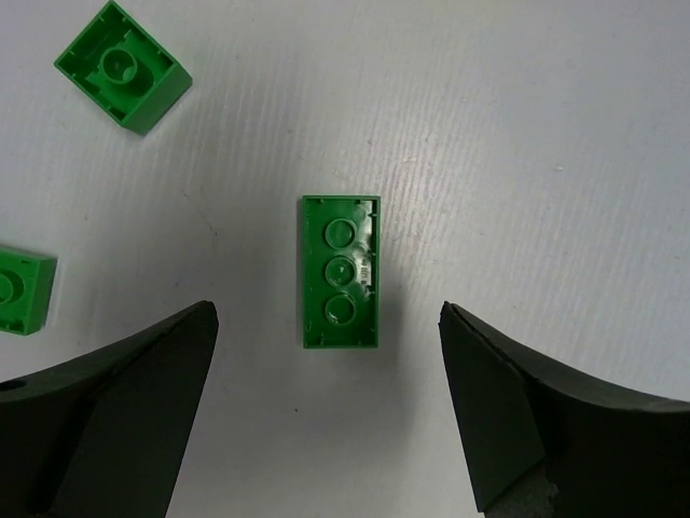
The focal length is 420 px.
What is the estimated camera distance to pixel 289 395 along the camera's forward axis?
0.630 ft

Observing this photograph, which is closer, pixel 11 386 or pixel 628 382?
pixel 11 386

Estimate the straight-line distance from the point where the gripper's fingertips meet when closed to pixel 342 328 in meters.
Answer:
0.032

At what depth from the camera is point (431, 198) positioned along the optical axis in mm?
186

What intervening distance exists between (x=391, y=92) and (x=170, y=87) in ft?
0.293

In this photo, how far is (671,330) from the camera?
0.660ft

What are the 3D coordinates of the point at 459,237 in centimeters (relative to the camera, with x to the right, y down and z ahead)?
(5.1, -1.2, 18.9)

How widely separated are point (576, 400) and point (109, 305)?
181 millimetres

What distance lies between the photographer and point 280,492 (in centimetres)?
19.7

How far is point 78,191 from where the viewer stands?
0.577 ft

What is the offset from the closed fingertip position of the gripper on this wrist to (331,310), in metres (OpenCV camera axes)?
(0.000, 0.002, 0.030)

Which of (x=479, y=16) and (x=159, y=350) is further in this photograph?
(x=479, y=16)

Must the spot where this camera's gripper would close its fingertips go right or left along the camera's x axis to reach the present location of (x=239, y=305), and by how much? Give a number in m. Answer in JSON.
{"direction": "left", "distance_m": 0.040}

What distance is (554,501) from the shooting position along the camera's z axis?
0.240 ft

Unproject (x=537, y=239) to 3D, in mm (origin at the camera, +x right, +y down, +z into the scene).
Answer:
(88, -12, 192)

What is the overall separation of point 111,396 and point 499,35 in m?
0.195

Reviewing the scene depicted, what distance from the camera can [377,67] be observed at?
0.178 metres

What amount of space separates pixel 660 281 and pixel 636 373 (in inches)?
1.81

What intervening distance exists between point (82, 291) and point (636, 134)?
25.6 centimetres

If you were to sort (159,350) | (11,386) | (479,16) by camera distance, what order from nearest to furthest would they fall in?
(11,386)
(159,350)
(479,16)

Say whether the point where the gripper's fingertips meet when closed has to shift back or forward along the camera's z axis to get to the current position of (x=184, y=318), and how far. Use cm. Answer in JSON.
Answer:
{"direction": "back", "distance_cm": 2.5}

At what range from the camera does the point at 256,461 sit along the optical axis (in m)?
0.194

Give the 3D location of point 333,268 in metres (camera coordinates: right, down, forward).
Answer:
(-0.005, 0.001, 0.177)

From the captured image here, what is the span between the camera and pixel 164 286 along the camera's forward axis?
0.599 feet

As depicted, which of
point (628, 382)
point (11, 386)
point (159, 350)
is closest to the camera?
point (11, 386)

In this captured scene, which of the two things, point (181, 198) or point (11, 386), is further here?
point (181, 198)

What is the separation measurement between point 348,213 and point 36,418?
131 mm
